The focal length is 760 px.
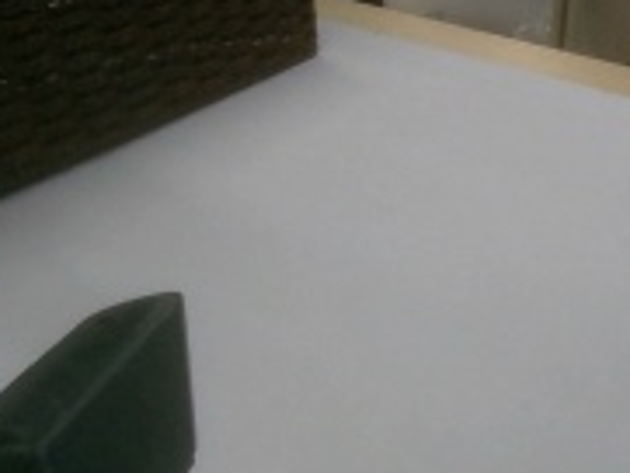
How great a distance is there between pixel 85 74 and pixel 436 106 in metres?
0.207

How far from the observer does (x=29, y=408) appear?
7.2cm

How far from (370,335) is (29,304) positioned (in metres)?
0.154

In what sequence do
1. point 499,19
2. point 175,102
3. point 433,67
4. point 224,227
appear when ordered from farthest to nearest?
point 499,19
point 433,67
point 175,102
point 224,227

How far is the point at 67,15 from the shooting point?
423 millimetres

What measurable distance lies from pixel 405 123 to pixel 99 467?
407 millimetres

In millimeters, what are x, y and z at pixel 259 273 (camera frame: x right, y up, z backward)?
(-24, -17, -353)

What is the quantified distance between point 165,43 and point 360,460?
0.304 metres

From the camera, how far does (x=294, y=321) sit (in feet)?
1.052

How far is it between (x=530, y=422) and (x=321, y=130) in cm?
25.4

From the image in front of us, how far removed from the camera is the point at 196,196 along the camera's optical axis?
0.415 m

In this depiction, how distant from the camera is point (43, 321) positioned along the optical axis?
1.110 ft

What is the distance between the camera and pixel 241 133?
0.470 meters

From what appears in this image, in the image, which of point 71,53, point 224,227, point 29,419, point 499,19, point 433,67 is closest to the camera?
point 29,419

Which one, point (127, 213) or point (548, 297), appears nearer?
point (548, 297)

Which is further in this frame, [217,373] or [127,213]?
[127,213]

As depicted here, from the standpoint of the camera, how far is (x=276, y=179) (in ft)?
1.383

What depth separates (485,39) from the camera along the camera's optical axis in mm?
630

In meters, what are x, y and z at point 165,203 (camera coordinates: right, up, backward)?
(-0.077, 0.017, -0.411)

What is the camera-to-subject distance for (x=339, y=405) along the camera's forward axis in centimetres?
27.9

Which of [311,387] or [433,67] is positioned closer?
[311,387]

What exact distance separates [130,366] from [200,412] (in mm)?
210

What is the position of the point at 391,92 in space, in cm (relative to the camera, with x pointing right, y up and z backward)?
(5.2, 9.5, -50.3)
